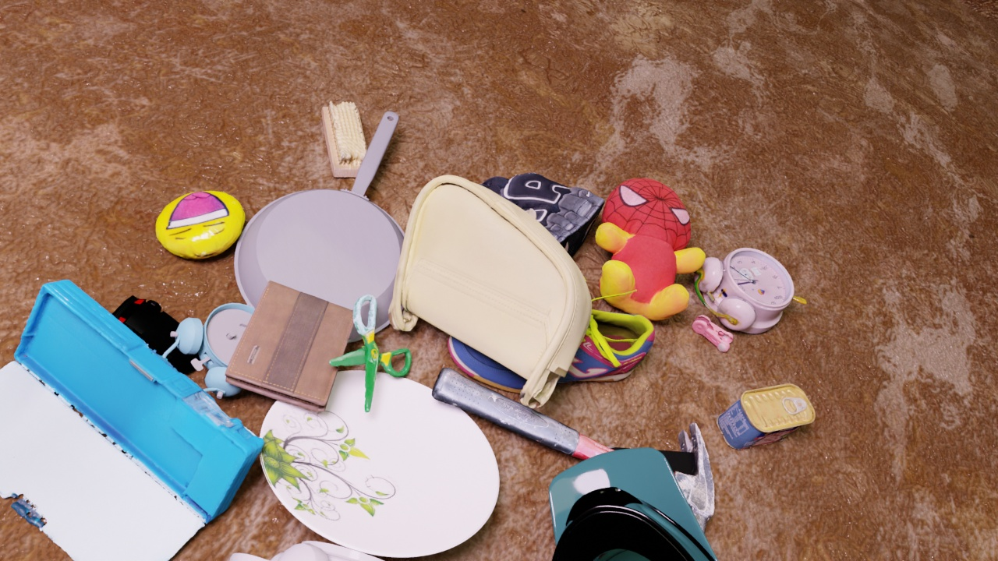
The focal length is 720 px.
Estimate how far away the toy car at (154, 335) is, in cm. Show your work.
Opposite edges: (120, 305), (195, 371)
Actual span ≈ 9.8 cm
Span in the image = sqrt((195 - 120)^2 + (371 - 305)^2) = 100 px
Distance from the camera = focal length * actual span / span in the image = 720 * 9.8 / 100 = 70.6 cm
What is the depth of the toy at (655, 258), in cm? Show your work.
Opposite edges: (651, 179), (652, 320)
Actual span ≈ 18.9 cm
Span in the image = sqrt((652 - 651)^2 + (320 - 179)^2) = 141 px
Distance from the camera = focal length * actual span / span in the image = 720 * 18.9 / 141 = 96.5 cm
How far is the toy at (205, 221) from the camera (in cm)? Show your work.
Opposite edges: (155, 223), (244, 223)
Actual span ≈ 9.9 cm
Span in the image = 244 - 155 = 89 px
Distance from the camera = focal length * actual span / span in the image = 720 * 9.9 / 89 = 80.1 cm
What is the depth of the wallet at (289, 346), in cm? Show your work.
Opposite edges: (306, 293), (269, 398)
Actual span ≈ 11.0 cm
Span in the image = sqrt((306 - 269)^2 + (398 - 293)^2) = 111 px
Distance from the camera = focal length * actual span / span in the image = 720 * 11.0 / 111 = 71.4 cm
